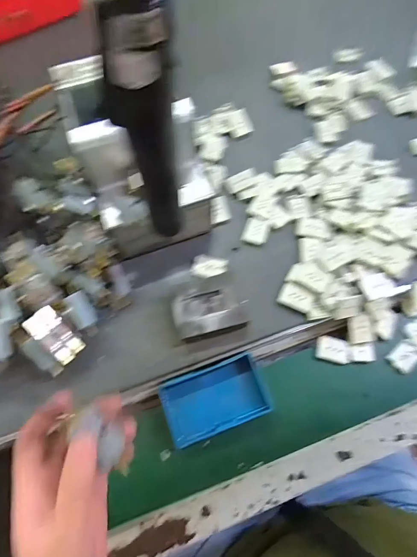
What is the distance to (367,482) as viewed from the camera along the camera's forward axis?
0.465 metres

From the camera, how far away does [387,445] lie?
0.382 meters

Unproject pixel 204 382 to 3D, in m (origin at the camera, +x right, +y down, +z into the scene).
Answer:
(-0.004, 0.124, 0.397)

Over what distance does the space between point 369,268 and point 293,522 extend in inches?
12.47

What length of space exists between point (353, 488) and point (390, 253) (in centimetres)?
32.2

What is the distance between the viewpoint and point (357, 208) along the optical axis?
0.446 m

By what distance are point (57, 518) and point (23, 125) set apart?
388 millimetres

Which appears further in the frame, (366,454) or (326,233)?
(326,233)

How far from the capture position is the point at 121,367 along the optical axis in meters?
0.394

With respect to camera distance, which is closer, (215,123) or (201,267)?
(201,267)

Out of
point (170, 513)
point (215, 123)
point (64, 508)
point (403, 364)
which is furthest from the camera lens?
point (215, 123)

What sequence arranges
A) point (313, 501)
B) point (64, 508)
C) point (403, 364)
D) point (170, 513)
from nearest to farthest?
point (64, 508) → point (170, 513) → point (403, 364) → point (313, 501)

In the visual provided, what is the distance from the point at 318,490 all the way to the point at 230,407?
0.199 m

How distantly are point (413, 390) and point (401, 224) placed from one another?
0.208m

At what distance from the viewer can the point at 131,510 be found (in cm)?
43.7

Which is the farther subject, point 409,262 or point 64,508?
point 409,262

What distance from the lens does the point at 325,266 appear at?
407 mm

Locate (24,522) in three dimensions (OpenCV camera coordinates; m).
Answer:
(-0.120, 0.159, 0.218)

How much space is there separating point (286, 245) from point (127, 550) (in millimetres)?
382

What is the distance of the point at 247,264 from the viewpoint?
442mm

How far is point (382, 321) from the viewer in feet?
1.386

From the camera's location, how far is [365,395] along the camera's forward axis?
42.2 centimetres

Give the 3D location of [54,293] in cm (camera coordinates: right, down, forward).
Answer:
(-16.2, 1.6, 35.1)
